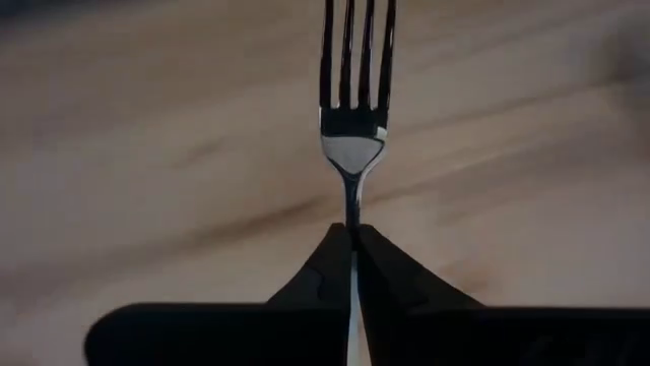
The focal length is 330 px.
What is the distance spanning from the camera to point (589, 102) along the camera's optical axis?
178 mm

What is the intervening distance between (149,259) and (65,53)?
99 millimetres

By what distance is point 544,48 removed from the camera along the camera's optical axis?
0.173 m

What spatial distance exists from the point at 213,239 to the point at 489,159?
0.146m

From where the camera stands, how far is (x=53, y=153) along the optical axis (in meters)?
0.146

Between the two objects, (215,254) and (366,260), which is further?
(215,254)

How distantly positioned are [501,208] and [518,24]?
9.7 cm

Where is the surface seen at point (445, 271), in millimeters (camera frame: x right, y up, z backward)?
(62, -45, -173)

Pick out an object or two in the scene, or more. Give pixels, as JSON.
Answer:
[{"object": "tines", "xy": [364, 63]}, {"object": "silver-tined fork", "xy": [355, 112]}]

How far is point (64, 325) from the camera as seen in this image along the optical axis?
151 millimetres

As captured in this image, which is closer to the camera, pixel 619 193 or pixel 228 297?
pixel 228 297

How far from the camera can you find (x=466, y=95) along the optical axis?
169 mm

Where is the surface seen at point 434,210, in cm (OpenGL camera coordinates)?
(5.5, -1.3, -17.0)

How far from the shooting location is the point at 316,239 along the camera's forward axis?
0.163m

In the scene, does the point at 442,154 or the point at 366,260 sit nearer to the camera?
the point at 366,260

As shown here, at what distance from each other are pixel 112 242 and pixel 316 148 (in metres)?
0.105

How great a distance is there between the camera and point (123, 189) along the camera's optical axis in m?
0.150

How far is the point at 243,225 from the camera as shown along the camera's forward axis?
15.8cm
